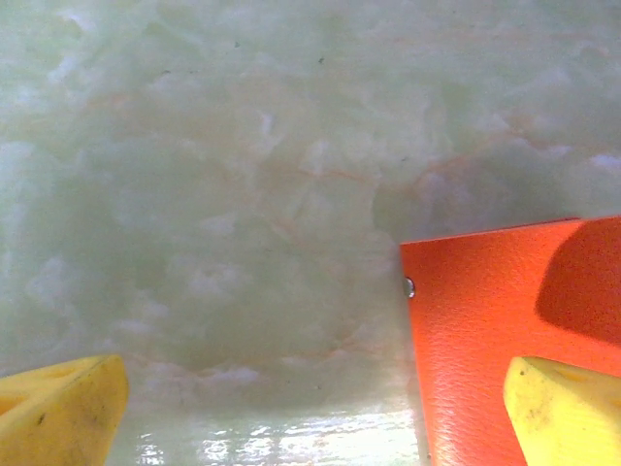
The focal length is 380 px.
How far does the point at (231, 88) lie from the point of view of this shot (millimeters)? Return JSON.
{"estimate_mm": 125}
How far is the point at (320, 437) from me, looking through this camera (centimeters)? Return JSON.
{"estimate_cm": 12.3}
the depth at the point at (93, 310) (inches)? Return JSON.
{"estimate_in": 4.7}
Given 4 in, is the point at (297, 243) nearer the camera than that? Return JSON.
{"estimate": false}
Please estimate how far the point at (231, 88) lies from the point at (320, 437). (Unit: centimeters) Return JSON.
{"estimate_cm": 11.8}
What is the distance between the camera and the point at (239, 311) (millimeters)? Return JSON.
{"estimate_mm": 122}
